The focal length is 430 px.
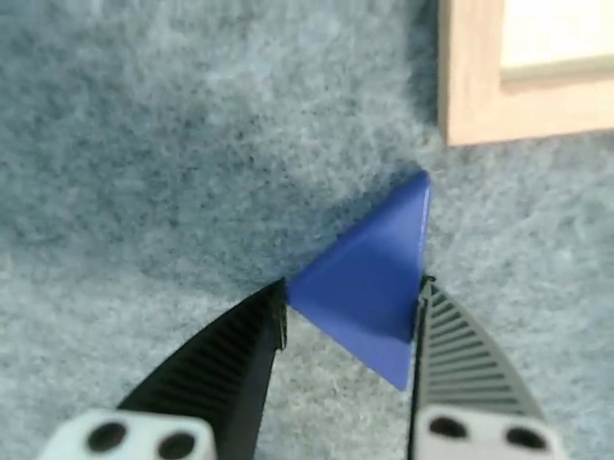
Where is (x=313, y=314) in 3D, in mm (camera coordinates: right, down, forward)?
(2, 23, 118)

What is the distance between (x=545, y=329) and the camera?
12.3 cm

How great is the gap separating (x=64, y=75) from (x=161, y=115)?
21mm

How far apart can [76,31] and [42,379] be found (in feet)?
0.375

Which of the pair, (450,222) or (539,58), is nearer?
(539,58)

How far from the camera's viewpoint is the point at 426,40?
3.40 inches

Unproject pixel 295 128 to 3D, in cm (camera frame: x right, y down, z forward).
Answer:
(-0.3, -2.3, 9.7)

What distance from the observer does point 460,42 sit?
0.260 ft

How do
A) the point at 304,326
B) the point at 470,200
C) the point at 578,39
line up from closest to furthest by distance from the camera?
the point at 578,39 < the point at 470,200 < the point at 304,326

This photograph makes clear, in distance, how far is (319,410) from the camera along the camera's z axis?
145 millimetres

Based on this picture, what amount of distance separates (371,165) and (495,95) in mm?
29

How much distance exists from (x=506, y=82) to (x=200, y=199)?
72mm

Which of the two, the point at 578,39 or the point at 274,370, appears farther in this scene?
the point at 274,370

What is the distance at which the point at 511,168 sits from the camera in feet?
0.327

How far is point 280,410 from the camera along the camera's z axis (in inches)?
5.70

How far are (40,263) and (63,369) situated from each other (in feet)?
0.143

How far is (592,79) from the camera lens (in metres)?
0.085

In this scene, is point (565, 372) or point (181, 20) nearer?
point (181, 20)

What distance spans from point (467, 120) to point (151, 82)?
2.59 inches

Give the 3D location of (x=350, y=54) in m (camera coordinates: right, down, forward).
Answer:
(0.009, -0.036, 0.088)

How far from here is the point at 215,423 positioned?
0.080m

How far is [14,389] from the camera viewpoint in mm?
147

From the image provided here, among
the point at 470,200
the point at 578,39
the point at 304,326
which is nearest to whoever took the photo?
the point at 578,39
